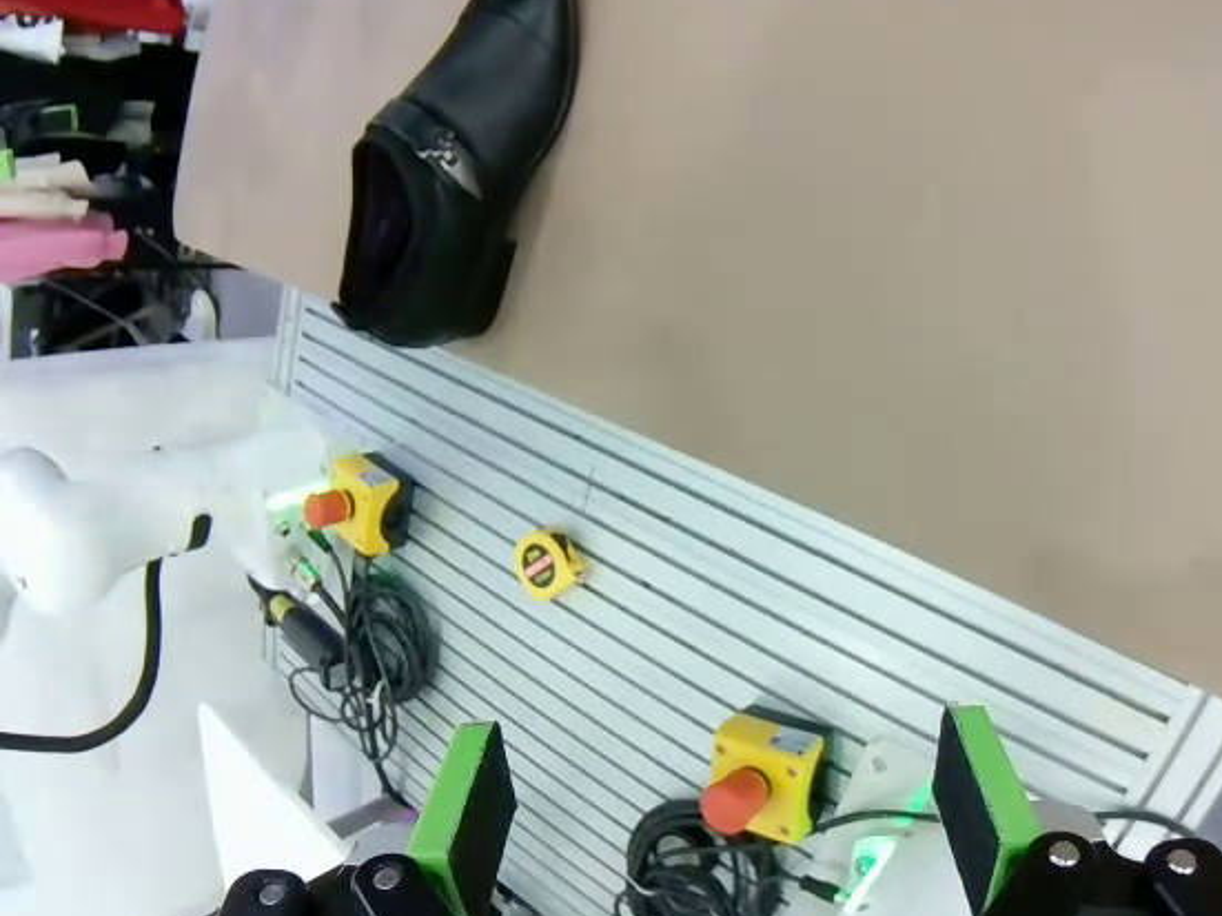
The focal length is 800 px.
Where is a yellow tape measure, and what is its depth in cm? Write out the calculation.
Location: (548, 562)
Endpoints: (529, 534), (564, 591)
Size in the image = √((564 - 529)² + (591 - 534)²) = 67 px
Real size ≈ 5.8 cm
Distance from the camera = focal length × real size / size in the image = 800 × 5.8 / 67 = 69.3 cm
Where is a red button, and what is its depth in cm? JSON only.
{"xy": [737, 797], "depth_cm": 51.8}
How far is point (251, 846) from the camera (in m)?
1.001
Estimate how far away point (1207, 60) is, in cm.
26.5
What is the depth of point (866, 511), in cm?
39.4
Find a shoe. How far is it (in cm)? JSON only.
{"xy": [451, 154], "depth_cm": 41.1}
